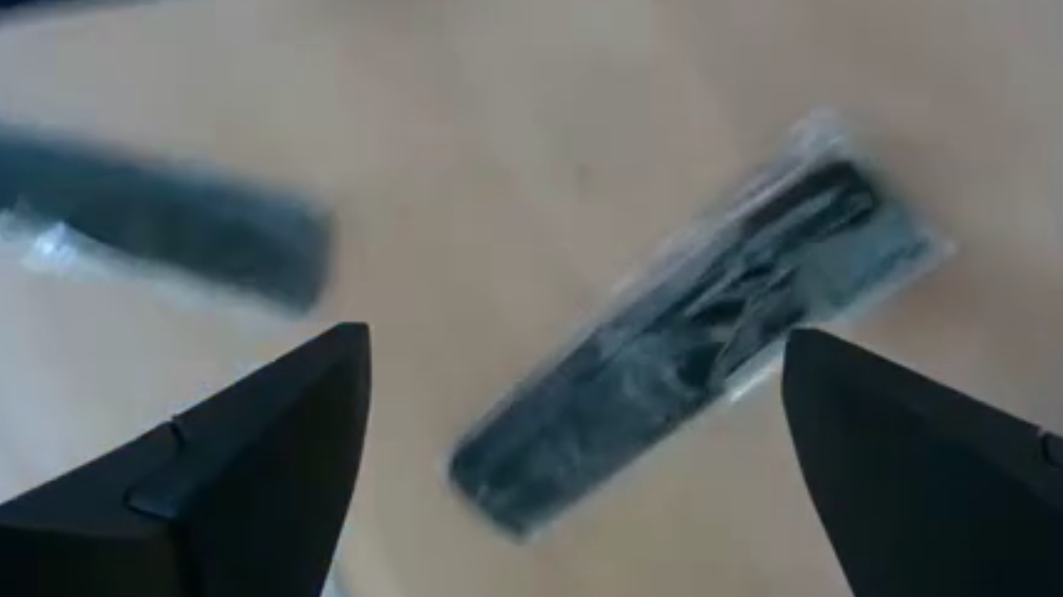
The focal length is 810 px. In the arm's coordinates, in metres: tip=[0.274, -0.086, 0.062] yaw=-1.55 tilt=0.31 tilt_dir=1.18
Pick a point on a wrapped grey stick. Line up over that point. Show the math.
Wrapped grey stick: at (692, 350)
Spot straight below the gripper: (641, 237)
Offset right in the picture ~ 0.012 m
Offset up in the picture ~ -0.026 m
Picture right, in the arm's axes = (cos(yaw), sin(yaw)) = (cos(-1.55), sin(-1.55)) = (0.021, -1.000)
Picture up, in the arm's axes = (-sin(yaw), cos(yaw)) = (1.000, 0.021)
Move = offset right * picture right + offset up * picture up = 0.012 * (0.021, -1.000) + (-0.026) * (1.000, 0.021) = (-0.026, -0.013) m
Target = tip + move = (0.274, -0.086) + (-0.026, -0.013) = (0.248, -0.099) m
Length of the move = sqrt((-0.026)**2 + (-0.013)**2) = 0.029 m
Lined up already (within 0.02 m)? 0.029 >= 0.02, so no
